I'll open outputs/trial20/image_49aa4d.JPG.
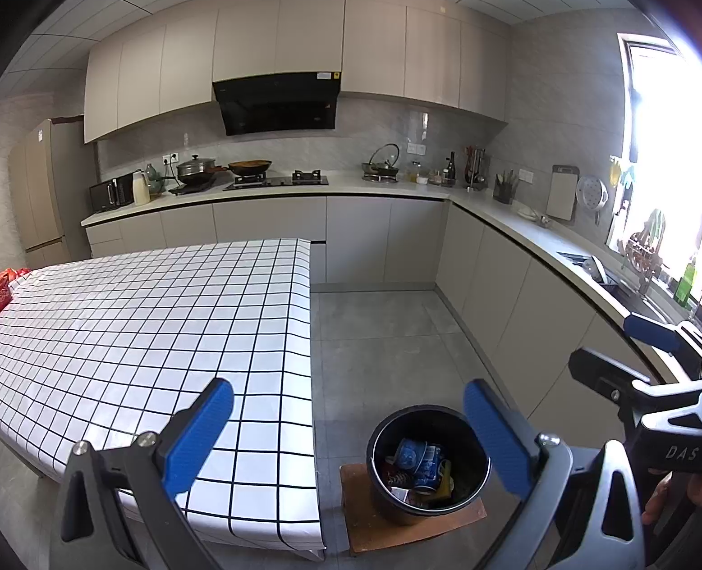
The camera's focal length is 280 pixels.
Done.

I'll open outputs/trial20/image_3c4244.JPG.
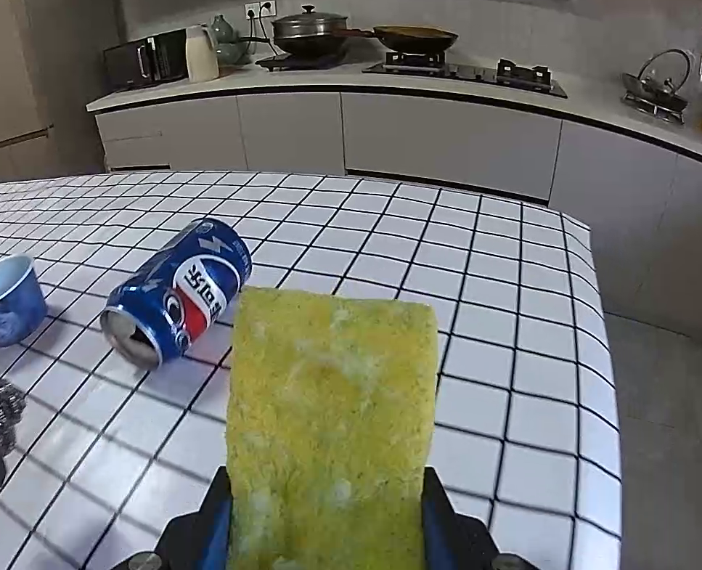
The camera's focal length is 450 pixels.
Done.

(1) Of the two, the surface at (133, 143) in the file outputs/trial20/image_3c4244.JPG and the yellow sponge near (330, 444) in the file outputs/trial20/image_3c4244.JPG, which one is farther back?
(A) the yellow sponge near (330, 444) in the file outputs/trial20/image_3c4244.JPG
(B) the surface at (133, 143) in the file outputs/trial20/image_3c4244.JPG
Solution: B
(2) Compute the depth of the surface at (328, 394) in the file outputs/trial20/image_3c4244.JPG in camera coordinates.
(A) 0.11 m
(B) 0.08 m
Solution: A
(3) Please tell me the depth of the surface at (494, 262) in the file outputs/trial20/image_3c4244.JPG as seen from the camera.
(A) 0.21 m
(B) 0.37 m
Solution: B
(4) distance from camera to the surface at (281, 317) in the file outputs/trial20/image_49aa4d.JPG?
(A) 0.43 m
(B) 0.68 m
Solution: A
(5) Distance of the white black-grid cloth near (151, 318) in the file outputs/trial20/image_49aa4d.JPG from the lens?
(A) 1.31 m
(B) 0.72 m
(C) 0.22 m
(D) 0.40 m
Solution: D
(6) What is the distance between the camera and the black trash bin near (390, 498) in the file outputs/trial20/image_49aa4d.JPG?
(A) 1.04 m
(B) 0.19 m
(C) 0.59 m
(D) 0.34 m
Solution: D
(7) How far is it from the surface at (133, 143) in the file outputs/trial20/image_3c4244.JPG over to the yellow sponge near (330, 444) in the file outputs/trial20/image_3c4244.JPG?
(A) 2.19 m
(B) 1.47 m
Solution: A
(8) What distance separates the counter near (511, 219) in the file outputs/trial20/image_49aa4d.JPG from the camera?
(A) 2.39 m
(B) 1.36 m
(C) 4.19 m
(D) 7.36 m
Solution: B
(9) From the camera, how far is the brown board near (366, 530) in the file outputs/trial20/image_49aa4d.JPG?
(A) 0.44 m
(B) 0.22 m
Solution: A
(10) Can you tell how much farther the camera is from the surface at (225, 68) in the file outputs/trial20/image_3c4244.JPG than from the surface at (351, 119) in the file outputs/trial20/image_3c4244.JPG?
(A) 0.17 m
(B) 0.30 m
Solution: B
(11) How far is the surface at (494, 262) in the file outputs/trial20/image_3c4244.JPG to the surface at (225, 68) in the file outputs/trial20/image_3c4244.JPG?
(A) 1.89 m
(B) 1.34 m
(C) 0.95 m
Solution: A
